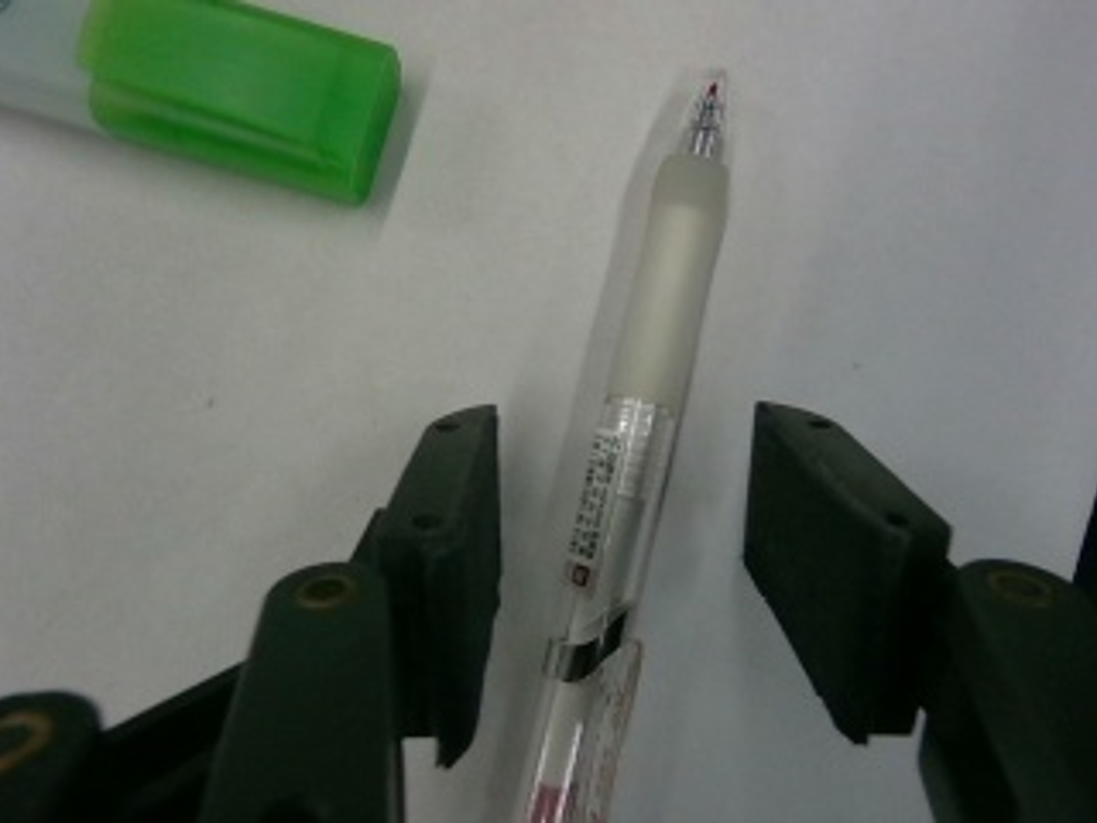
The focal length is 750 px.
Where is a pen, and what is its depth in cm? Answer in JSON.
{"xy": [594, 653], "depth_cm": 11.2}
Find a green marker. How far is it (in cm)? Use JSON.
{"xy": [214, 80], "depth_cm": 10.7}
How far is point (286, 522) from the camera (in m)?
0.118
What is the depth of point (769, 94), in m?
0.126
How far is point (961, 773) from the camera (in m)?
0.065
